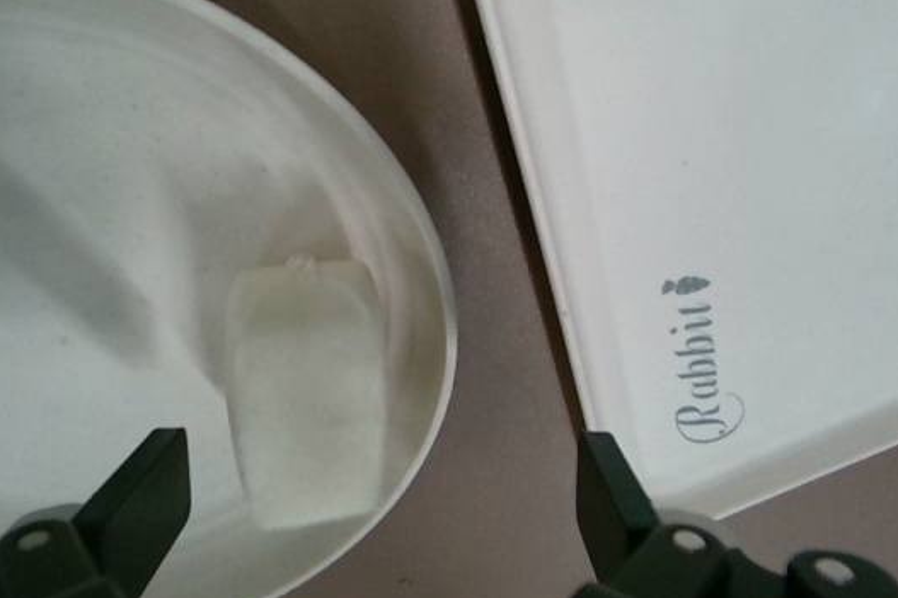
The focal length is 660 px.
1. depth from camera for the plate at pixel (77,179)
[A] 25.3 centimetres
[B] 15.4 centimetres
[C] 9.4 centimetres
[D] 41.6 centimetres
[B]
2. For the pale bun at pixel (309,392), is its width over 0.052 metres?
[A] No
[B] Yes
[A]
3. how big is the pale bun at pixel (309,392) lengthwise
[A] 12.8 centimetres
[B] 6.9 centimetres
[B]
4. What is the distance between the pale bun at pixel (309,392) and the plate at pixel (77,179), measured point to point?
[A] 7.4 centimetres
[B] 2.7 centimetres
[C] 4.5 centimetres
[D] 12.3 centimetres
[A]
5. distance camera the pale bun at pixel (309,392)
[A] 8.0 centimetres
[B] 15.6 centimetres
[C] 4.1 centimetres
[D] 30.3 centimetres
[B]
